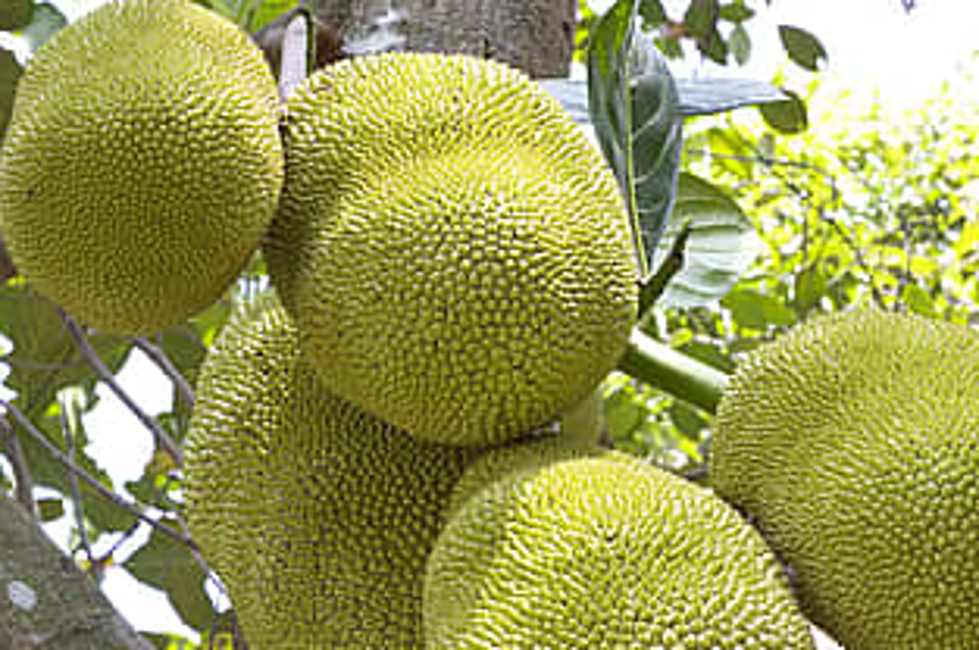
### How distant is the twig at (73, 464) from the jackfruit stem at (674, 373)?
Around 0.70 meters.

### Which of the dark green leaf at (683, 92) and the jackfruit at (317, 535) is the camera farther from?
The dark green leaf is further away.

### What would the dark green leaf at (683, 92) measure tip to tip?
About 0.16 meters, I think.

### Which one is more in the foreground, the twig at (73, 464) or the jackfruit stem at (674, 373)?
The jackfruit stem, it seems.

